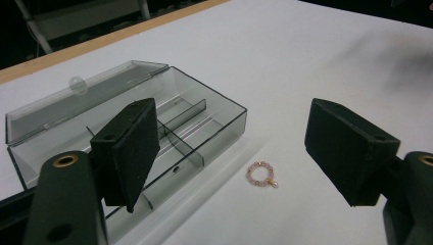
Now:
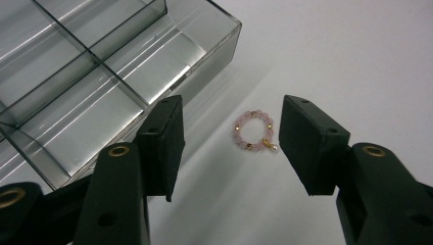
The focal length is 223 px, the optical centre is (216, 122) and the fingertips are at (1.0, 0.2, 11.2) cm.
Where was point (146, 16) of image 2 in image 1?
[192, 111]
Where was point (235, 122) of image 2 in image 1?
[247, 168]
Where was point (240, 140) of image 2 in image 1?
[251, 179]
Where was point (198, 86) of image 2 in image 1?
[222, 148]
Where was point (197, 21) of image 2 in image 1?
[222, 111]
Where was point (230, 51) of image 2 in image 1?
[241, 126]
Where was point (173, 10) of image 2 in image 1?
[209, 107]
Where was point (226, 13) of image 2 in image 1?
[238, 105]
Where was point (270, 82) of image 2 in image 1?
[270, 145]
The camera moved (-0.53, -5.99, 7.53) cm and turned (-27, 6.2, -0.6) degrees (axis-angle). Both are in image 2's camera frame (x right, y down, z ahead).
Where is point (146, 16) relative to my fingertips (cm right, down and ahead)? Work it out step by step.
Same point in image 1: (192, 111)
Lens distortion: small
Without the rotation = (192, 111) rotated by (27, -6.2, 0.6) degrees = (162, -8)
Shift in y = -8 − 16 = -24 px
Pixels from centre = -8 − 122 = -130 px
Depth = (focal length × move down − pixels from centre × move ahead) / shift = (223 × (-5.99) − (-130) × 7.53) / (-24) = (-1335.77 − (-978.9)) / (-24) = -356.87 / (-24) = 14.9 cm
Right of the camera = (x − centre x) × depth / focal length = (146 − 216) × 14.9 / 223 = -4.7 cm
Down from the camera = (y − centre y) × depth / focal length = (16 − 122) × 14.9 / 223 = -7.1 cm
Offset = (right, down, depth) − fingertips = (-4.7, -7.1, 14.9) − (1.0, 0.2, 11.2) = (-5.7, -7.3, 3.7) cm
Between the fingers? no
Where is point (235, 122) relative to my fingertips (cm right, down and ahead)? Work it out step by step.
Same point in image 1: (247, 168)
Lens distortion: small
Without the rotation = (247, 168) rotated by (27, -6.2, 0.6) degrees = (223, 61)
Shift in y = 61 − 122 = -61 px
Pixels from centre = 61 − 122 = -61 px
Depth = (focal length × move down − pixels from centre × move ahead) / shift = (223 × (-5.99) − (-61) × 7.53) / (-61) = (-1335.77 − (-459.33)) / (-61) = -876.44 / (-61) = 14.4 cm
Right of the camera = (x − centre x) × depth / focal length = (235 − 216) × 14.4 / 223 = 1.2 cm
Down from the camera = (y − centre y) × depth / focal length = (122 − 122) × 14.4 / 223 = 0.0 cm
Offset = (right, down, depth) − fingertips = (1.2, 0.0, 14.4) − (1.0, 0.2, 11.2) = (0.2, -0.2, 3.2) cm
Between the fingers? no
